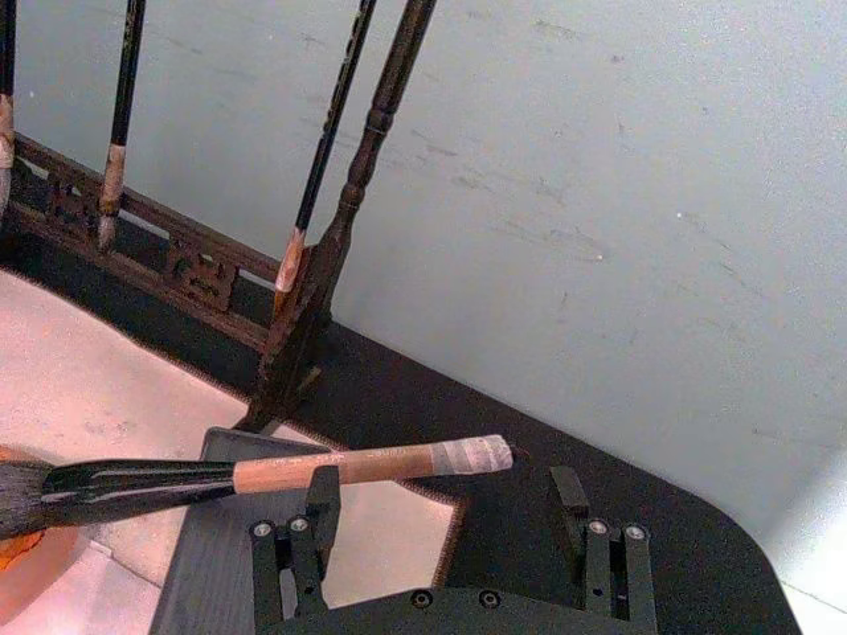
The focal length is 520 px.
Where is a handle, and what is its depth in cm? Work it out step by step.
Location: (478, 455)
Opposite edges: (233, 480), (509, 452)
Apparent span = √((509 − 233)² + (480 − 452)²) = 277 px
Physical span ≈ 11.3 cm
Distance = focal length × physical span ÷ apparent span = 520 × 11.3 ÷ 277 = 21.2 cm
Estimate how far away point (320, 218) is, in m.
0.47
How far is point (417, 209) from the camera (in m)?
0.44
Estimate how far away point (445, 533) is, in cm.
31.1
